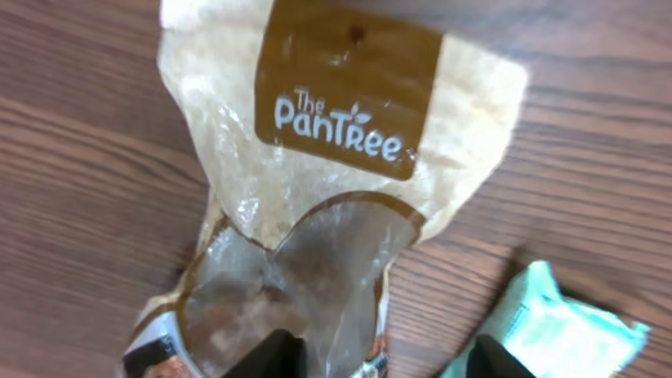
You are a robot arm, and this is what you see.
**Question:** How far apart sideways are the gripper tips and the teal packet, and in what direction? Roughly is fine.
**Answer:** right by 9 centimeters

**Question:** In the approach direction, what's the distance between the fingertips and the teal packet? Roughly is fine.
**Answer:** ~9 centimeters

